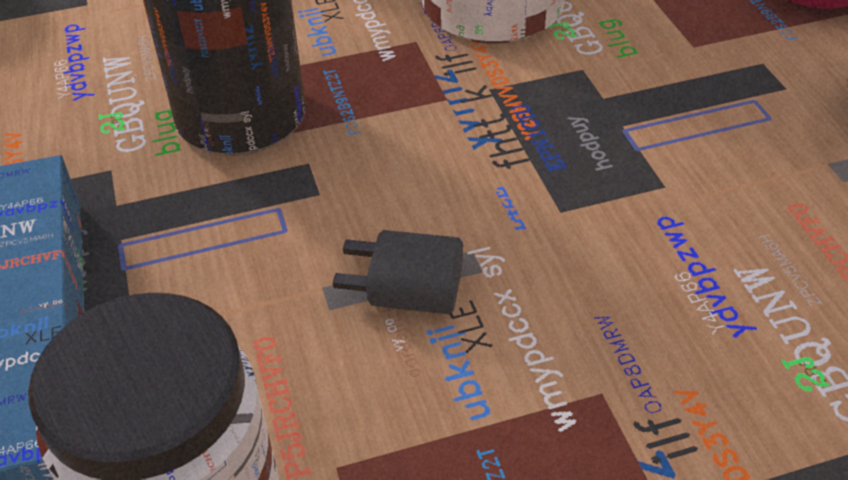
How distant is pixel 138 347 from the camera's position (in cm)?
32.7

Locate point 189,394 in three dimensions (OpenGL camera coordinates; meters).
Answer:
(-0.073, -0.048, -0.313)

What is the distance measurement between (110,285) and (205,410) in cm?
20.3

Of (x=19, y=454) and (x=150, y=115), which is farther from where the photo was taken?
(x=150, y=115)

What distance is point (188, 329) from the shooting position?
0.33 m

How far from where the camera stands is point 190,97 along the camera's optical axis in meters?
0.53

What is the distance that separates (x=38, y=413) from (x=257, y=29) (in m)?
0.25

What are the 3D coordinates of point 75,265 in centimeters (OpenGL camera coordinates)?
(-16.5, -1.2, -48.0)

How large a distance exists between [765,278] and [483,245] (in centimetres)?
13.6

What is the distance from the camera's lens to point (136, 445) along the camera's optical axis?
0.988ft

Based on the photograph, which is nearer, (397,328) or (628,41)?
(397,328)

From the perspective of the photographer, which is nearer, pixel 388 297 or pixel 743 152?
pixel 388 297

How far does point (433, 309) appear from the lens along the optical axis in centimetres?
46.6

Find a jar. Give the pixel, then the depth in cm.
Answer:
(149, 396), 31.3 cm

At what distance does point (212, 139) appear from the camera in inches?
21.37

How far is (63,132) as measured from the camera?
572 millimetres

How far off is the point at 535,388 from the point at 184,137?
24.4 centimetres

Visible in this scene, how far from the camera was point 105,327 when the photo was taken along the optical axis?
13.10 inches
